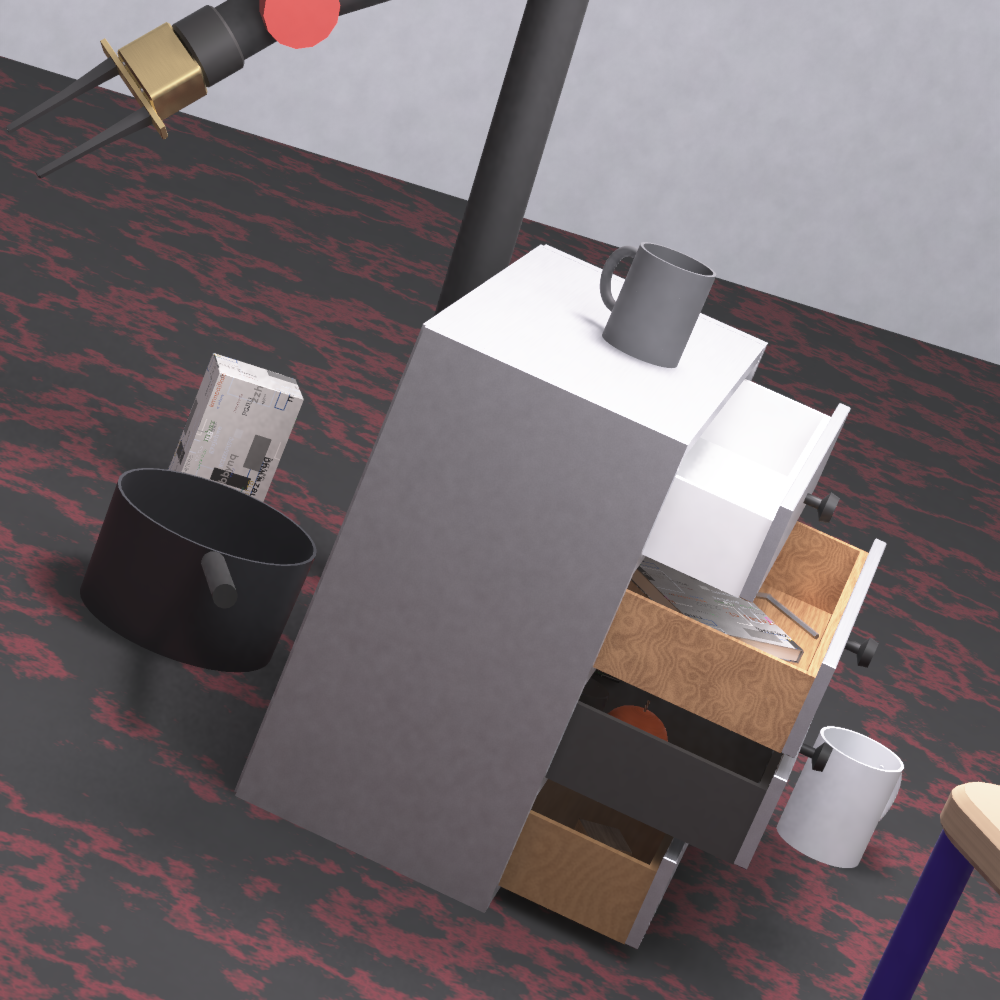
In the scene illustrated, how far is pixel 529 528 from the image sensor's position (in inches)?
102.78

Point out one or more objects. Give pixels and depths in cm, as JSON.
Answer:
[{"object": "box", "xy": [238, 426], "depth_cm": 331.8}, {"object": "pot", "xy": [177, 572], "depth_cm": 292.4}]

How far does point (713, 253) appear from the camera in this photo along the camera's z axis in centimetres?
563.3

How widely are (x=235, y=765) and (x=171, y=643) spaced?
0.684ft

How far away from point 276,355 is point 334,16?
1.083 m

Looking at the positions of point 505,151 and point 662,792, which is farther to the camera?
point 505,151

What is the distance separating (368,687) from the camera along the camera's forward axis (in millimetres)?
2669

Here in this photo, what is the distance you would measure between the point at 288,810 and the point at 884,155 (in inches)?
126.23

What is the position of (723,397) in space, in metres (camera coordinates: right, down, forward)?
(0.195, -0.090, 2.776)

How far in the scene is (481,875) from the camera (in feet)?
8.803

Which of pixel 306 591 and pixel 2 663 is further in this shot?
pixel 306 591

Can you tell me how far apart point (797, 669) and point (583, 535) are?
0.685 feet

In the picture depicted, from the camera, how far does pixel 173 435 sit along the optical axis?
3580 mm

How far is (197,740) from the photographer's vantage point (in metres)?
2.795

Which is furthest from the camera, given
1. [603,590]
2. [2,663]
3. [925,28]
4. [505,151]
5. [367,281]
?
[925,28]

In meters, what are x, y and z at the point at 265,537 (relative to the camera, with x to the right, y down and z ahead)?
(-0.229, 0.037, 3.100)

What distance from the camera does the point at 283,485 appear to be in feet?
11.700

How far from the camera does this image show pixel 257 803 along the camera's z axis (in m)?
2.712
